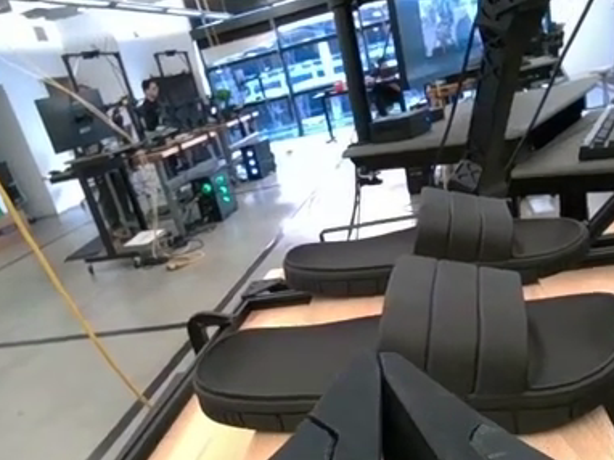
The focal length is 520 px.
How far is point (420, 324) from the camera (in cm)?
26.5
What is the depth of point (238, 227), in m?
4.11
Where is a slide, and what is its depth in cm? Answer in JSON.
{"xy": [468, 230], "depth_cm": 40.3}
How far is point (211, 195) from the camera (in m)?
4.27
